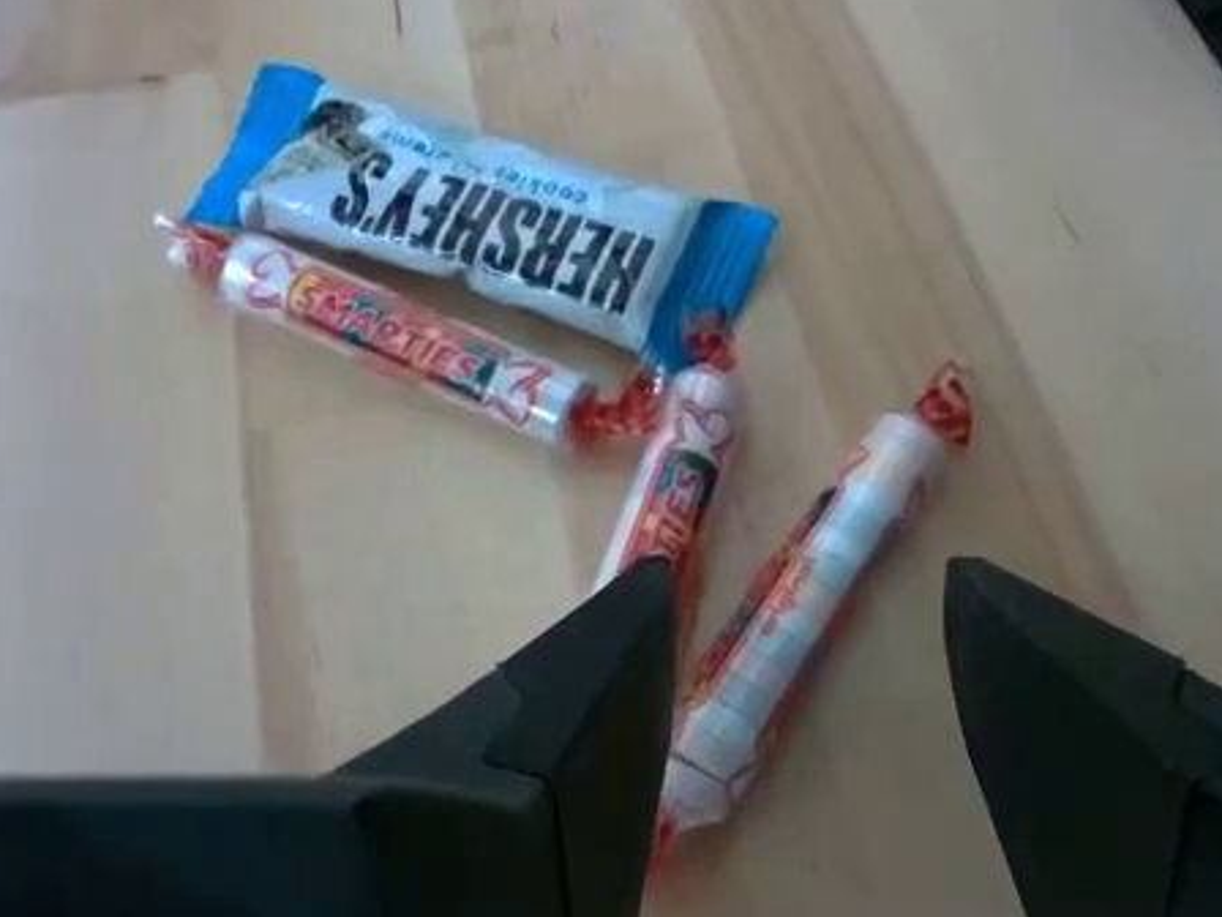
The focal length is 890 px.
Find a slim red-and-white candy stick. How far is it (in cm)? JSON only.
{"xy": [770, 645], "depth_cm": 11.9}
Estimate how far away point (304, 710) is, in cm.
12.1
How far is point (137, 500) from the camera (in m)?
0.132
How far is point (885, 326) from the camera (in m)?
0.146
